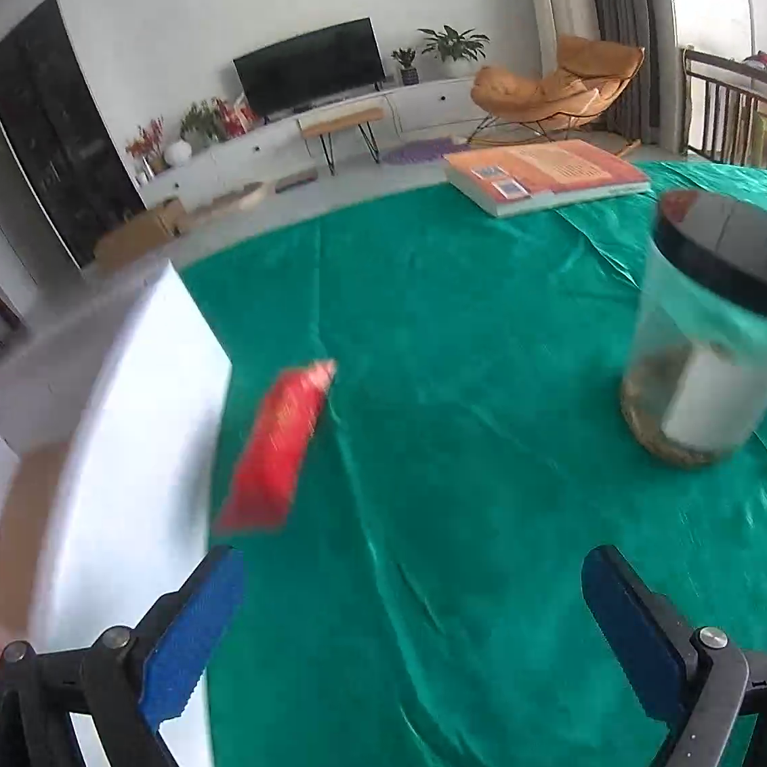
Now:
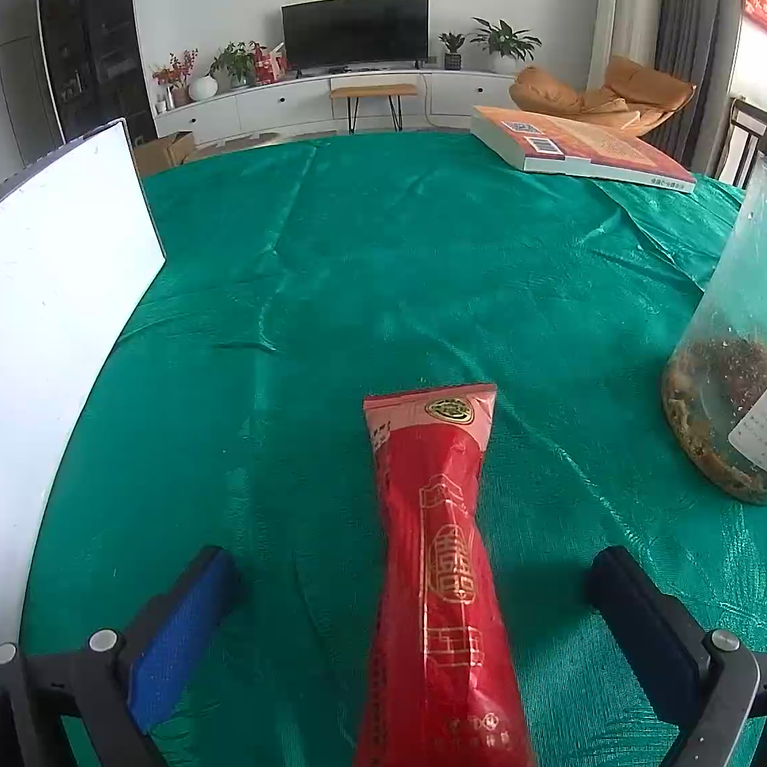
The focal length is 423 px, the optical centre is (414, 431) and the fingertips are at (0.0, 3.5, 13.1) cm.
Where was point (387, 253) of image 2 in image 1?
[407, 331]
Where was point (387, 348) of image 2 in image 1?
[424, 415]
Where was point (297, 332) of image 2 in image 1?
[359, 412]
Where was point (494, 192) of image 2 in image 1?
[478, 248]
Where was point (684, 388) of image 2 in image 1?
[633, 404]
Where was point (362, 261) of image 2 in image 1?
[390, 343]
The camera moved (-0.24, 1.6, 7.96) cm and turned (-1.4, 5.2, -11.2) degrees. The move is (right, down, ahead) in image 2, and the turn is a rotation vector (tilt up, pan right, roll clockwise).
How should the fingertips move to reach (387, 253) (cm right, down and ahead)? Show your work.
In image 1: (407, 331)
Lens distortion: too large to triangulate
Depth ≈ 21.0 cm
Right of the camera ≈ -1.4 cm
Down from the camera ≈ -9.4 cm
Offset = (right, down, depth) - fingertips = (-1.4, -9.4, 21.0) - (0.0, 3.5, 13.1) = (-1.4, -12.9, 7.9) cm
Between the fingers? no
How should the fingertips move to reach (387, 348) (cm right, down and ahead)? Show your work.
In image 1: (424, 415)
Lens distortion: small
With the camera's turn undone = (424, 415) rotated by (1.4, -5.2, 11.2) degrees = (390, 403)
Shift in y = 403 - 348 = 55 px
Pixels from centre = 403 - 431 = -28 px
Depth = (focal length · move down - pixels from centre · move ahead) / shift = (423 · 1.6 - (-28) · 7.96) / 55 = (676.8 - (-222.88)) / 55 = 899.68 / 55 = 16.4 cm
Right of the camera = (x - centre x) · depth / focal length = (387 - 414) · 16.4 / 423 = -1.0 cm
Down from the camera = (y - centre y) · depth / focal length = (348 - 431) · 16.4 / 423 = -3.2 cm
Offset = (right, down, depth) - fingertips = (-1.0, -3.2, 16.4) - (0.0, 3.5, 13.1) = (-1.0, -6.7, 3.3) cm
Between the fingers? no
